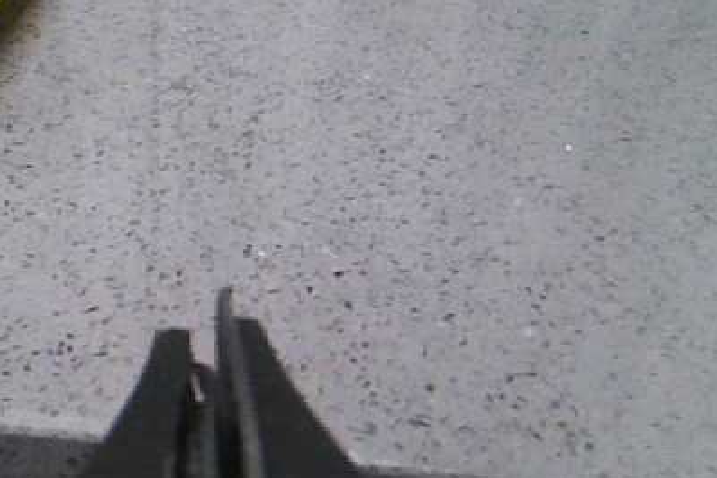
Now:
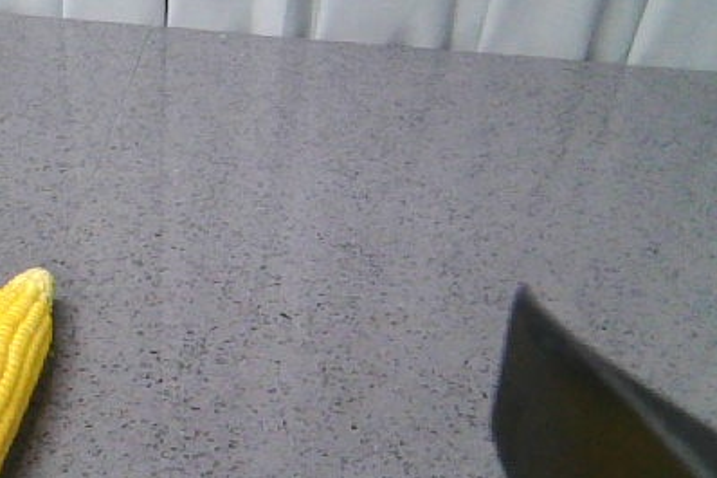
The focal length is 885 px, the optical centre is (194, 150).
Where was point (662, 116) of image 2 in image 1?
out of view
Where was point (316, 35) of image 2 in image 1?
out of view
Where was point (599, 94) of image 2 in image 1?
out of view
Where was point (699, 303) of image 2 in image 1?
out of view
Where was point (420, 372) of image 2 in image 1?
out of view
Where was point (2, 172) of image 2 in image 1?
out of view
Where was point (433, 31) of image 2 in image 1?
out of view
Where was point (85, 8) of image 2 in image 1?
out of view
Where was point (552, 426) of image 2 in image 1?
on the gripper
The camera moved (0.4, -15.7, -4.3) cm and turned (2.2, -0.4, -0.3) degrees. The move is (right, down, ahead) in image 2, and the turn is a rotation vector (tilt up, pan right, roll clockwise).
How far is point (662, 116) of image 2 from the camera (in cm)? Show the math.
In image 1: out of view, so can't triangulate
Depth by eye ~ 67.2 cm
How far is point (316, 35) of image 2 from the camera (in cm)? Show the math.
In image 1: out of view, so can't triangulate
Depth by eye ~ 76.7 cm
